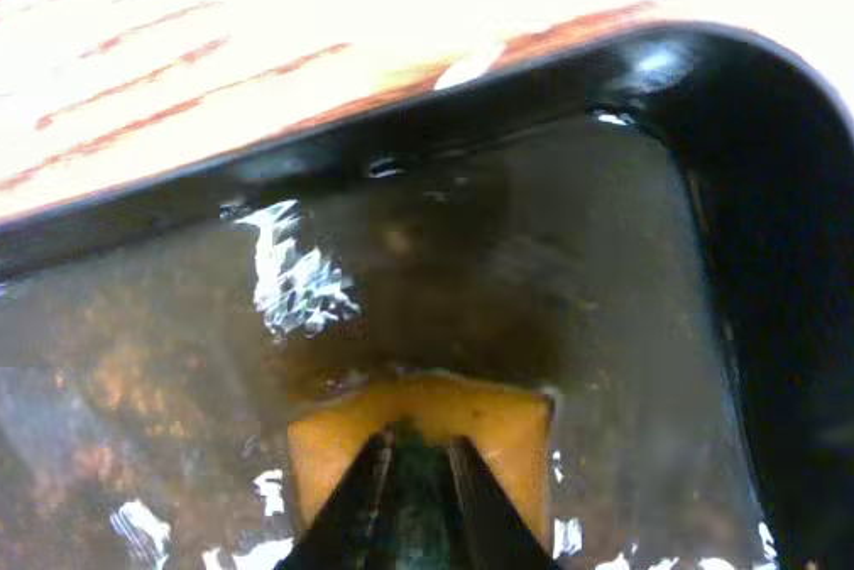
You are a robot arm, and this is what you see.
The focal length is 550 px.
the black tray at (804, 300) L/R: right
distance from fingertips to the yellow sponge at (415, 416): 9 mm
